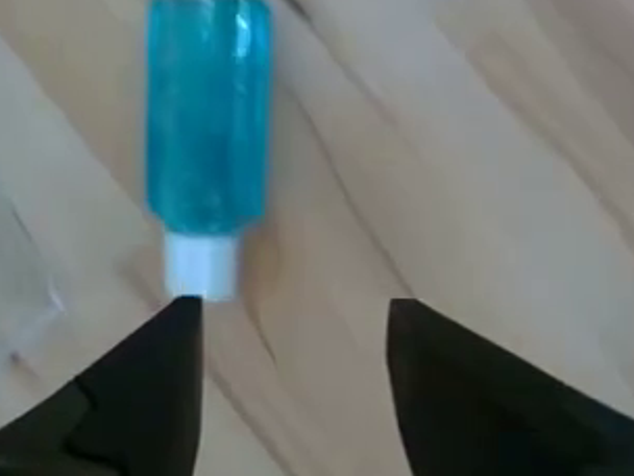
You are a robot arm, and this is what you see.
[request] Tell me how far into the scene pixel (270, 412) sits, measured from the camera. In cm, please.
[reply] 23.1
[request] Guess how far pixel (126, 191) is from the lens. In cm, please.
[reply] 21.9
[request] What's the z-distance of pixel (630, 101) from the camera in cm?
[reply] 20.6
[request] Estimate how far from the lens pixel (21, 19) is. In cm, please.
[reply] 20.9
